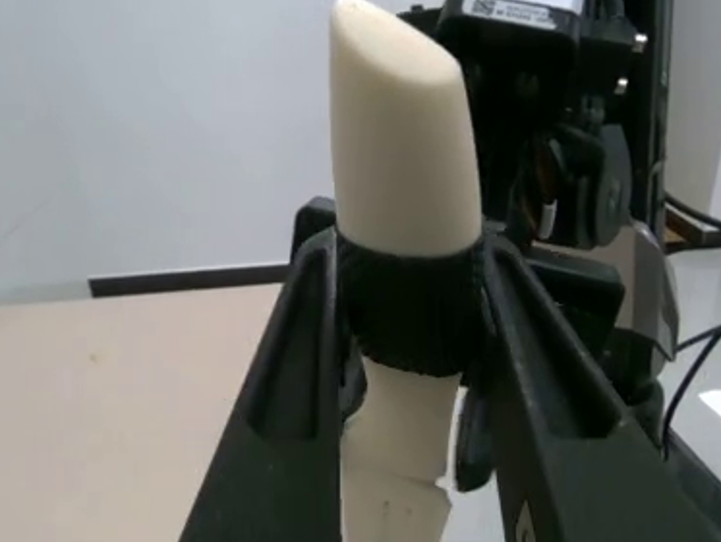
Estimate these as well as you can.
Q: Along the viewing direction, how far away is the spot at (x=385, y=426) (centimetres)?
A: 12.2cm
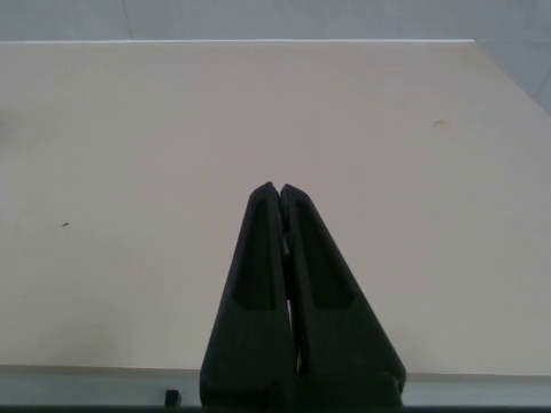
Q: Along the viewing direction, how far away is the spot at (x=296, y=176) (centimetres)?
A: 39.3cm
